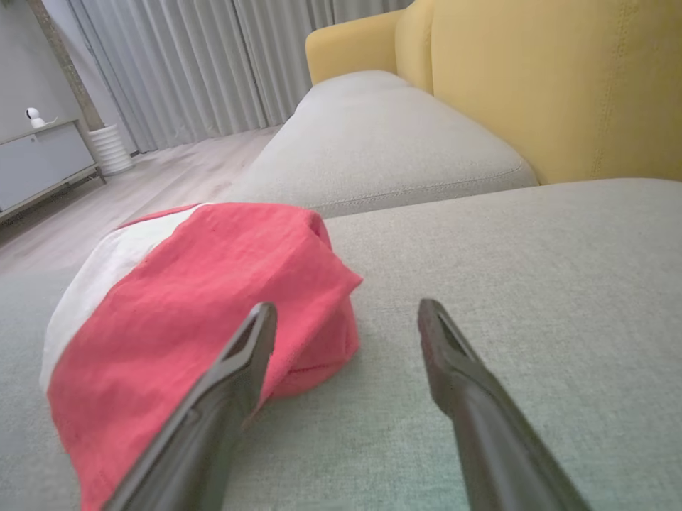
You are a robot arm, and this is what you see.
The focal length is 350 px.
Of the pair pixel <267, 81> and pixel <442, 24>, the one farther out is pixel <267, 81>.
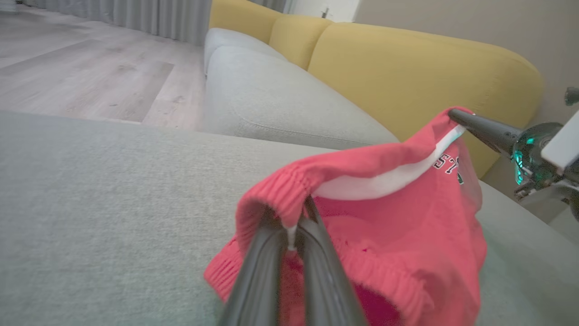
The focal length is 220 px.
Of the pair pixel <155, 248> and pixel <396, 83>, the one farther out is pixel <396, 83>.
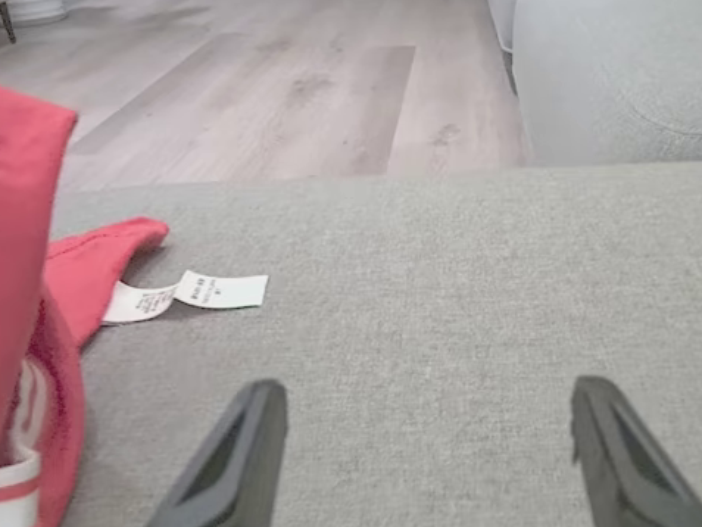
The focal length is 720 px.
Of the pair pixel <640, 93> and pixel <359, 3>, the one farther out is pixel <359, 3>.
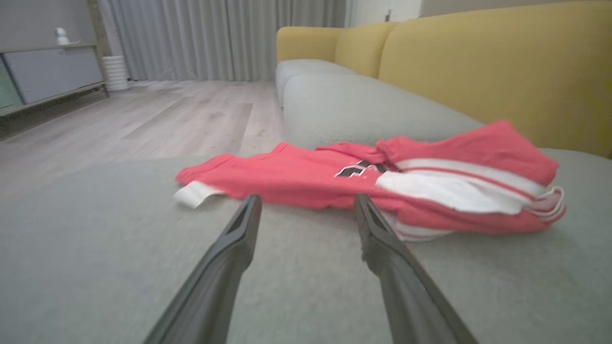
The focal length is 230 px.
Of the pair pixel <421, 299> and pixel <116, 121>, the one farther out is pixel <116, 121>.
